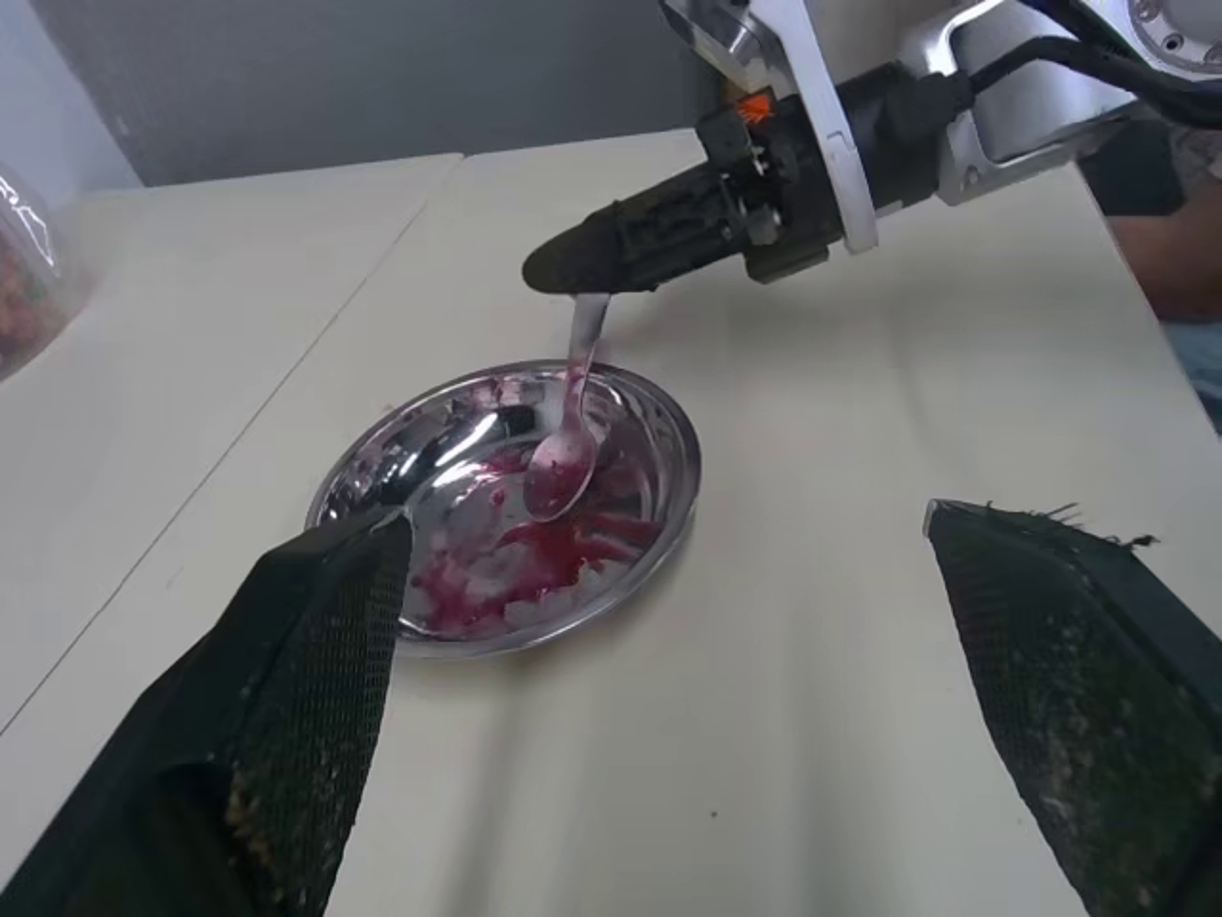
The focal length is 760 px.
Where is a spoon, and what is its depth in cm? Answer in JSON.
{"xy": [562, 463], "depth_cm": 28.4}
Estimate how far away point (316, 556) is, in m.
0.076
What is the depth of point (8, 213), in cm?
47.4
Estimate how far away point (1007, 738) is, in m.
0.084
